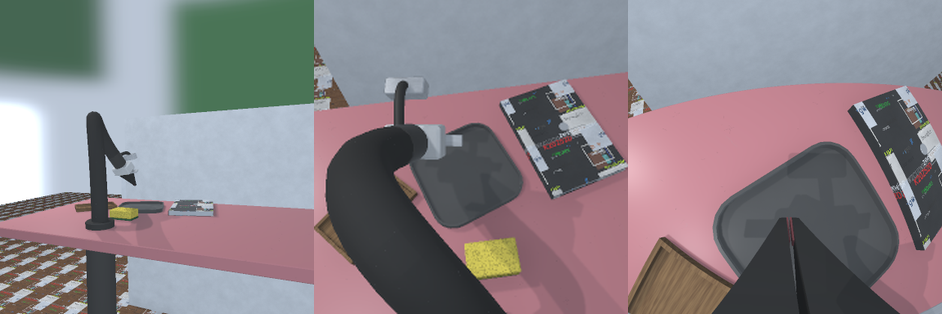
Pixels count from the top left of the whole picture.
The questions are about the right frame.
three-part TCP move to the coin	right by 227 mm; up by 7 mm; forward by 134 mm
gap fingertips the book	211 mm
